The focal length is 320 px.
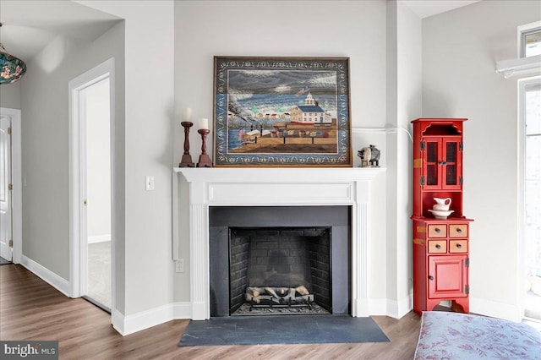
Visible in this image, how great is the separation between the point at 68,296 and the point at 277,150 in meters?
2.61

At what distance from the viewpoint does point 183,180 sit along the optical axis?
279cm

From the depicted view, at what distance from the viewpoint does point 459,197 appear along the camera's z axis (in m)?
2.91

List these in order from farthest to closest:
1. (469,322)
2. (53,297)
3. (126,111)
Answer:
(53,297) → (126,111) → (469,322)

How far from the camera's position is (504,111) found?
281 cm

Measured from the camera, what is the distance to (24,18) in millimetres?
2439

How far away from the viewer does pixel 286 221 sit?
110 inches

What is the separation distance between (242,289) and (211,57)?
2081mm

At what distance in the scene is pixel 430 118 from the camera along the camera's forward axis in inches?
111

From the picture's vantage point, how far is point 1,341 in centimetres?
240

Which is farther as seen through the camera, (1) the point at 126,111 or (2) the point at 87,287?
(2) the point at 87,287

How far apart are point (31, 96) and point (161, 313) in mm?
3374

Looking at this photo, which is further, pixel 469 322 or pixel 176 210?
pixel 176 210

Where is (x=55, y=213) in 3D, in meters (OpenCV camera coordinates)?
(-2.39, 0.37, 3.60)

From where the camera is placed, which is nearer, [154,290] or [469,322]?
[469,322]

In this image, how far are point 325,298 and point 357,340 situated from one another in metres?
0.52

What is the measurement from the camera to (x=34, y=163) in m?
4.09

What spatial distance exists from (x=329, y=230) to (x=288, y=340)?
0.96 m

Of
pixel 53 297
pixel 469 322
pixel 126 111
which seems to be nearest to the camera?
pixel 469 322

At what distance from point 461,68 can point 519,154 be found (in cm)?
91

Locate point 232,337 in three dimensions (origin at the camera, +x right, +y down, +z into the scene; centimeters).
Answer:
(-28, 119, 244)

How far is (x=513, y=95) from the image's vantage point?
9.08 feet

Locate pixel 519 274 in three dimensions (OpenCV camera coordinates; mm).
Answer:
(2138, 809, 2781)
